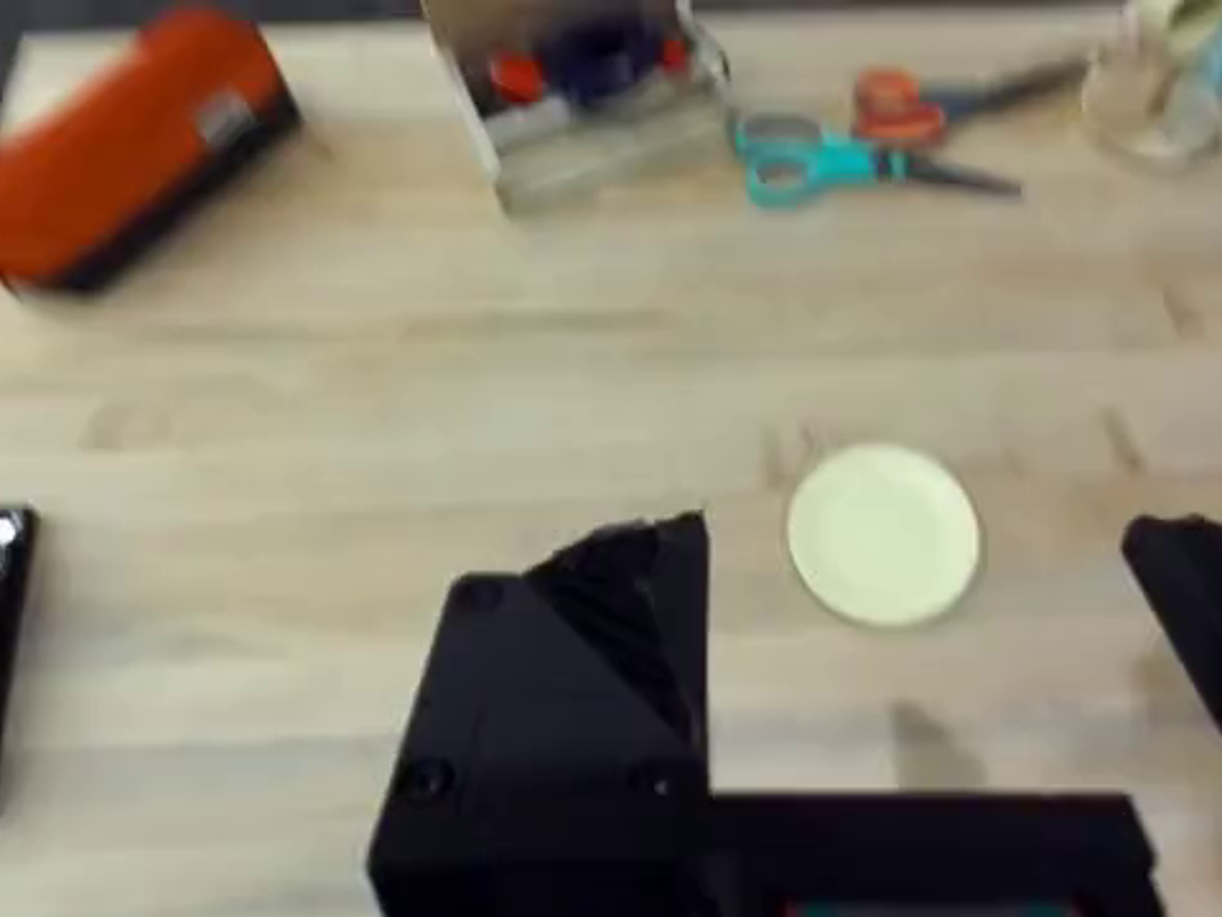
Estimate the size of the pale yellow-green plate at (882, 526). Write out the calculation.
Actual span ≈ 11.6 cm
Edge pixels: (787, 534), (978, 534)
Span in the image = 978 − 787 = 191 px
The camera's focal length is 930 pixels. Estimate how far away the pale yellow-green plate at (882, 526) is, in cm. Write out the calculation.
Distance from the camera = focal length × actual span / span in the image = 930 × 11.6 / 191 = 56.5 cm
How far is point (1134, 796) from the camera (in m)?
0.52
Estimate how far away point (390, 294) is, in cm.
63.6
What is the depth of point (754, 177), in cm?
66.3
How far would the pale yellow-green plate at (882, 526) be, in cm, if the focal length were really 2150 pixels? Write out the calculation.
Distance from the camera = focal length × actual span / span in the image = 2150 × 11.6 / 191 = 130.6 cm
